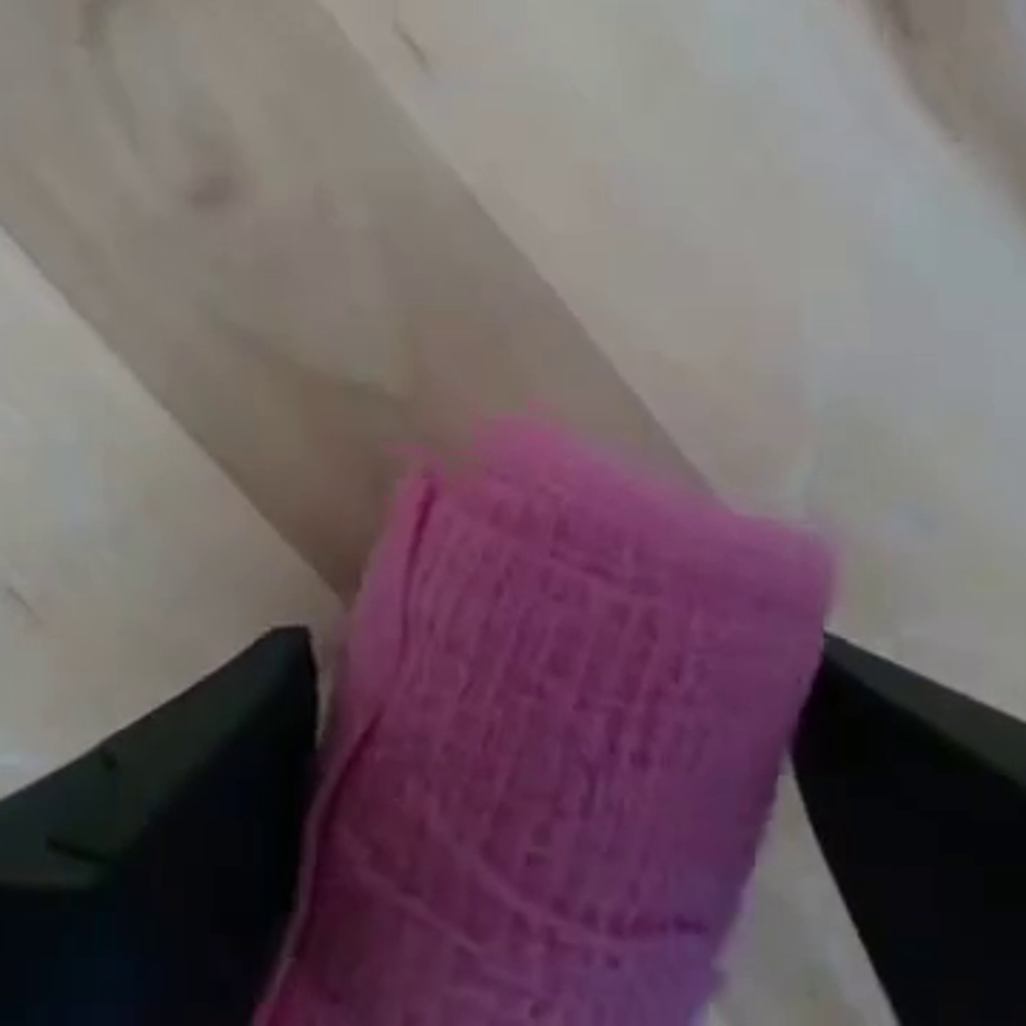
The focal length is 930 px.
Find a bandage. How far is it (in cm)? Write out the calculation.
Pixel: (551, 756)
Edge pixels: (330, 708), (771, 814)
Size in the image = sqrt((771 - 330)**2 + (814 - 708)**2) = 454 px
Physical size ~ 4.4 cm
Depth = focal length * physical size / size in the image = 930 * 4.4 / 454 = 9.0 cm
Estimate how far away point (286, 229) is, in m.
0.111
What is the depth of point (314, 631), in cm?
11.6
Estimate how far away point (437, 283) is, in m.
0.113
